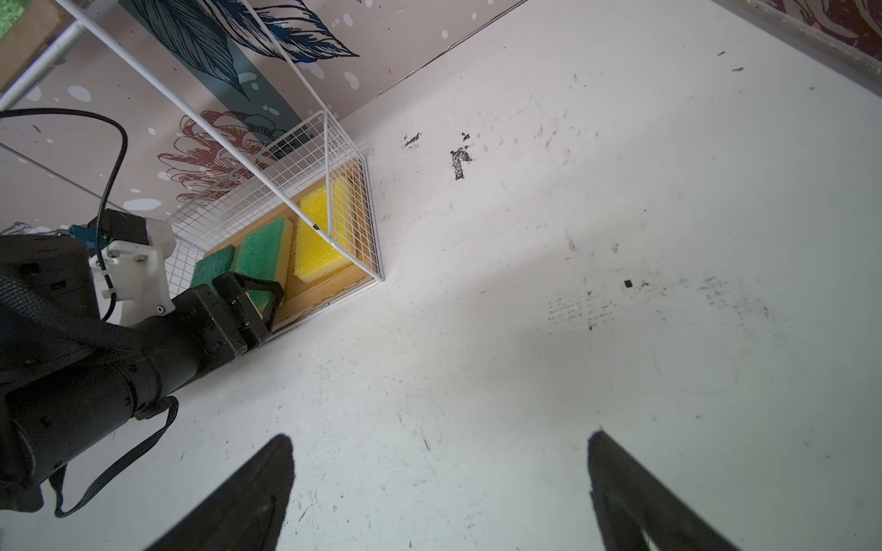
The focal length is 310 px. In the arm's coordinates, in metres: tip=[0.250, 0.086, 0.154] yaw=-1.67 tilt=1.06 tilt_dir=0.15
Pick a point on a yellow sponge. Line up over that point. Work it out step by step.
Yellow sponge: at (319, 261)
Spot straight below the gripper: (523, 458)
Offset right in the image ≈ -0.185 m
Offset up in the image ≈ 0.176 m
Image right, in the arm's axes = (cos(yaw), sin(yaw)) = (cos(-1.67), sin(-1.67)) = (-0.099, -0.995)
Image up, in the arm's axes = (-sin(yaw), cos(yaw)) = (0.995, -0.099)
Move = offset right × image right + offset up × image up = -0.185 × (-0.099, -0.995) + 0.176 × (0.995, -0.099) = (0.193, 0.167) m
New position = tip + move = (0.250, 0.086) + (0.193, 0.167) = (0.443, 0.253) m
Length of the move = √(0.193² + 0.167²) = 0.255 m
Already lined up (within 0.02 m)? 0.255 ≥ 0.02, so no
